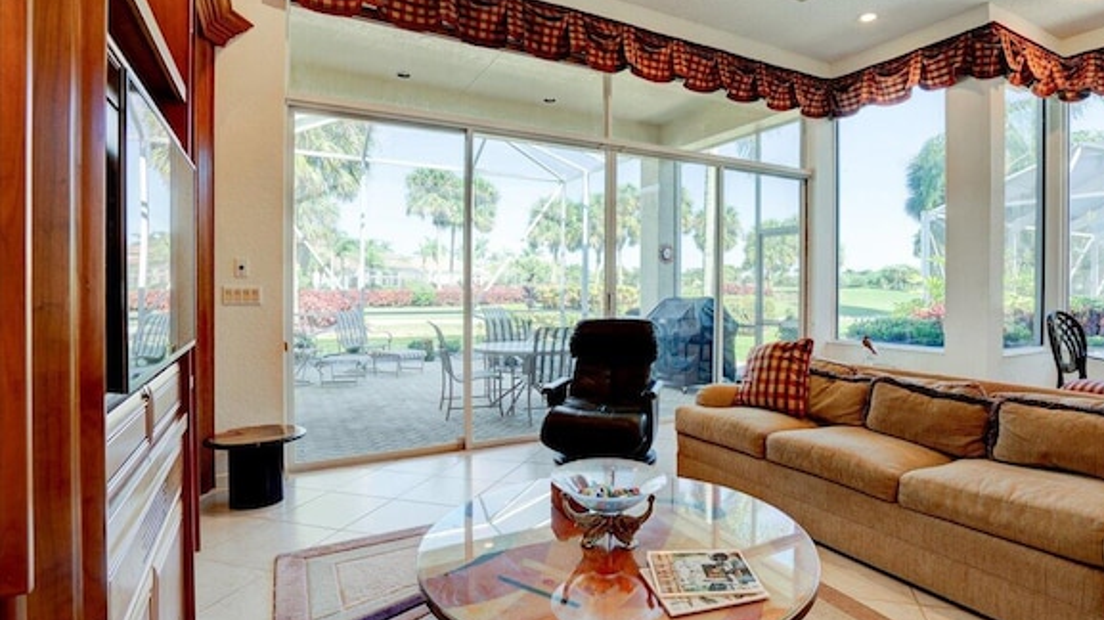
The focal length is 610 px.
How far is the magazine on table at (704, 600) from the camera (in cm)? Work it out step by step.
Opposite edges: (643, 579), (769, 595)
Physical span ≈ 31.4 cm
Span in pixels = √((769 − 643)² + (595 − 579)²) = 127 px
Distance from the camera = focal length × physical span / span in pixels = 610 × 31.4 / 127 = 150.8 cm
